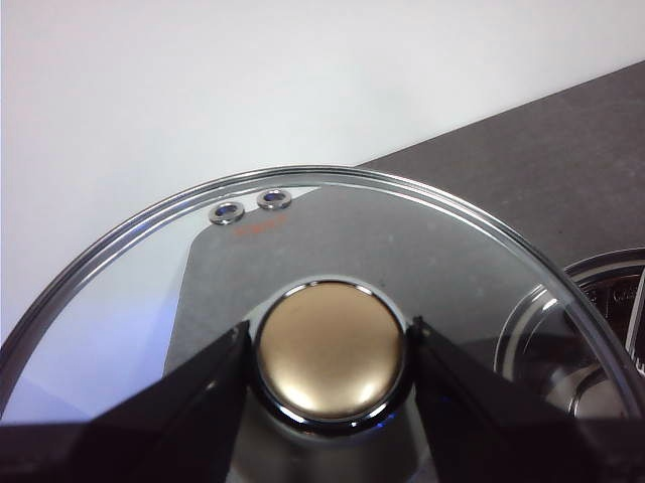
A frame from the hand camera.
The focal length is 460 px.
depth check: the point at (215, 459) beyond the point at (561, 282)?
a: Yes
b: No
b: No
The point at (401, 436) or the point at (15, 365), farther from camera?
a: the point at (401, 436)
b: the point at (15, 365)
b: the point at (15, 365)
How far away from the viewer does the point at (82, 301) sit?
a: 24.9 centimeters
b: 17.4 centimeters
b: 17.4 centimeters
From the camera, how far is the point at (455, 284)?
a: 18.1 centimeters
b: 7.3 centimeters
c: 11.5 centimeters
a: 18.1 centimeters
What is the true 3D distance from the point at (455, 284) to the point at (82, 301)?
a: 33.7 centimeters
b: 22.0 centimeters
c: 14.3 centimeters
c: 14.3 centimeters
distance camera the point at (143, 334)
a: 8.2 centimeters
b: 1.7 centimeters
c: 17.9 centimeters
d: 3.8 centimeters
c: 17.9 centimeters
